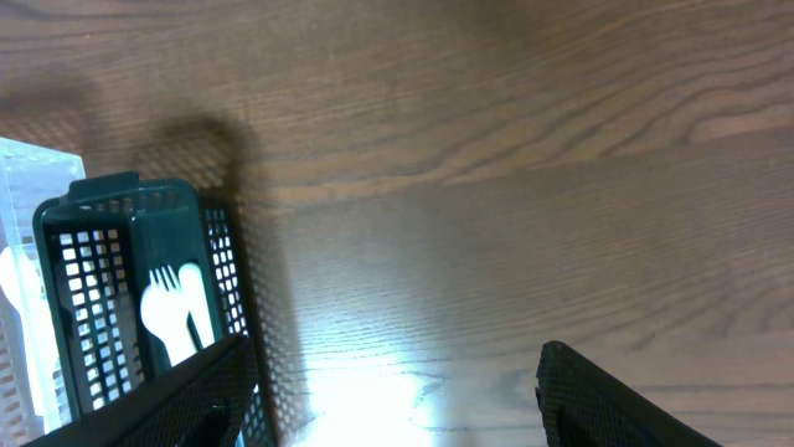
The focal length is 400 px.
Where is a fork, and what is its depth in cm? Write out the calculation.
Position in the image: (164, 303)
Opposite edges: (145, 325), (188, 308)
Size in pixels = sqrt((188 - 145)^2 + (325 - 308)^2) = 46 px
True size ≈ 4.3 cm
Depth = focal length * true size / size in pixels = 400 * 4.3 / 46 = 37.4 cm
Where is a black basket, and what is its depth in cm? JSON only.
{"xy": [128, 225], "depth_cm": 37.6}
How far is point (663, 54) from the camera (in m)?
0.353
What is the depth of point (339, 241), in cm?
37.6
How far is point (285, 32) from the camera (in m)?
0.371
